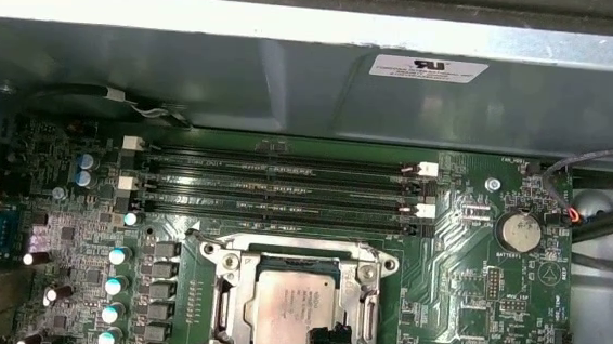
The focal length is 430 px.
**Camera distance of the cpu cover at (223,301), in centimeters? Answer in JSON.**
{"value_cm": 21.5}

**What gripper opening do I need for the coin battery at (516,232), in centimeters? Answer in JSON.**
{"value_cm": 2.3}

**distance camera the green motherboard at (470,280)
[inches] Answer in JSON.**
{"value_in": 8.7}

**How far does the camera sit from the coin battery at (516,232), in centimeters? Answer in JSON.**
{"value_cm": 21.9}

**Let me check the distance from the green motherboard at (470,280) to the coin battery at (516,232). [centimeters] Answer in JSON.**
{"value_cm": 3.4}

